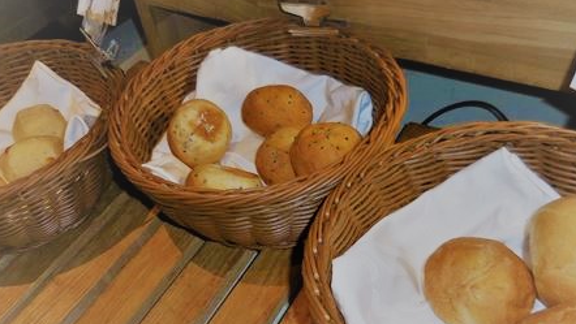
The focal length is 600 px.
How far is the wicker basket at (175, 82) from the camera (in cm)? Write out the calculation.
Endpoints: (107, 129), (400, 129)
True span ~ 27.5 cm
Span in the image = 400 - 107 = 293 px
Distance from the camera = focal length * true span / span in the image = 600 * 27.5 / 293 = 56.3 cm
